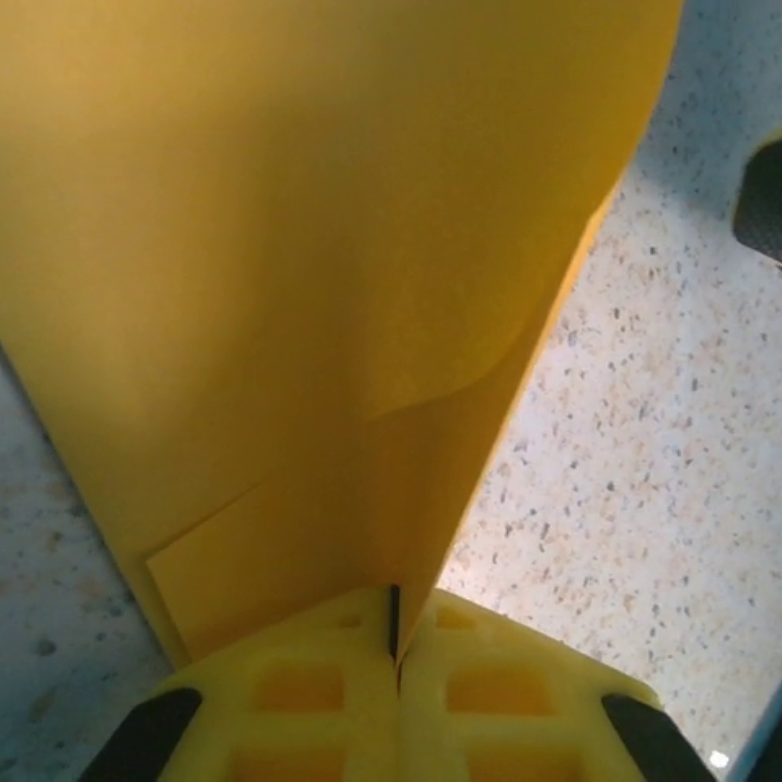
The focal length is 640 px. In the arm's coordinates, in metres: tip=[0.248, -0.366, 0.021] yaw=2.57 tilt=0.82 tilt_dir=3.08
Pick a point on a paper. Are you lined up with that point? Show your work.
Paper: at (277, 245)
Where the gripper would land if lowered vertically: (361, 603)
Offset right in the picture ≈ -0.016 m
Offset up in the picture ≈ 0.054 m
Picture right, in the arm's axes = (cos(yaw), sin(yaw)) = (cos(2.57), sin(2.57)) = (-0.841, 0.541)
Picture up, in the arm's axes = (-sin(yaw), cos(yaw)) = (-0.541, -0.841)
Move = offset right · picture right + offset up · picture up = -0.016 · (-0.841, 0.541) + 0.054 · (-0.541, -0.841) = (-0.016, -0.054) m
Goal = tip + move = (0.248, -0.366) + (-0.016, -0.054) = (0.232, -0.420) m
Length of the move = √((-0.016)² + (-0.054)²) = 0.056 m
Lined up (within 0.02 m)? 0.056 ≥ 0.02, so no
